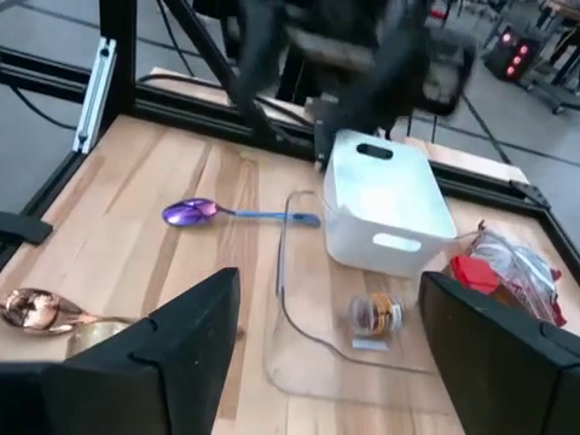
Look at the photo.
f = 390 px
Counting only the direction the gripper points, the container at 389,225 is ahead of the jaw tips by 30.5cm.
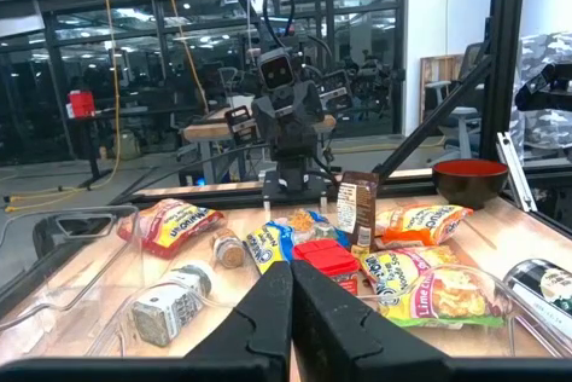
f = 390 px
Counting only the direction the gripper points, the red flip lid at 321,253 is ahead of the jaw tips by 25.7cm.
